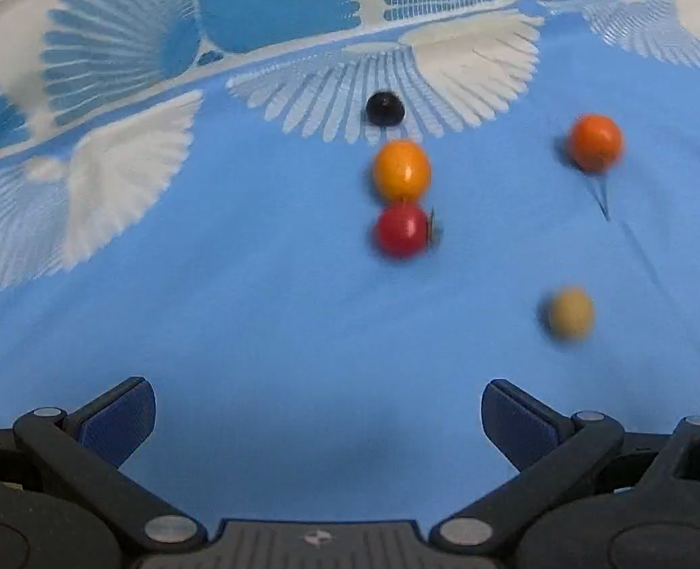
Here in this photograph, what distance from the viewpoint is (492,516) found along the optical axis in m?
0.07

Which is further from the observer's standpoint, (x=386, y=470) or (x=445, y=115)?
(x=445, y=115)

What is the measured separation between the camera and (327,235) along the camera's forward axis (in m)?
0.30

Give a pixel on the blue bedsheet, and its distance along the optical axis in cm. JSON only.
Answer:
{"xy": [266, 323], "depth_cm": 27.8}

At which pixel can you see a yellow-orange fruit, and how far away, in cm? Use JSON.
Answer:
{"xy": [400, 170], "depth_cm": 29.0}

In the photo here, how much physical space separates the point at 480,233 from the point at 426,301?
5.6cm

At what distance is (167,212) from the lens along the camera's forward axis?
0.32m

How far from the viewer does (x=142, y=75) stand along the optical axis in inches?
14.19

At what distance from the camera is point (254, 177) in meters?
0.33

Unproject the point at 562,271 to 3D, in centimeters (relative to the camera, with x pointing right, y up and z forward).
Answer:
(12.4, 0.7, 27.4)

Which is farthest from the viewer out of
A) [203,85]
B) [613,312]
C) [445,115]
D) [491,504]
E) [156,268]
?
[203,85]

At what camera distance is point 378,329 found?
0.886 feet

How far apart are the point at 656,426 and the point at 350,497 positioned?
164mm

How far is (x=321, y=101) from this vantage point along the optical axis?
0.36m

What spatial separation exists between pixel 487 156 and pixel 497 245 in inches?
2.79

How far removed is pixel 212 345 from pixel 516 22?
36.8 cm

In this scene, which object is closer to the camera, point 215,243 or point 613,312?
point 613,312

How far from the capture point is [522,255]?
0.925 feet

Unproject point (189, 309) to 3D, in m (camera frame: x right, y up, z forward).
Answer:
(-0.095, -0.015, 0.287)
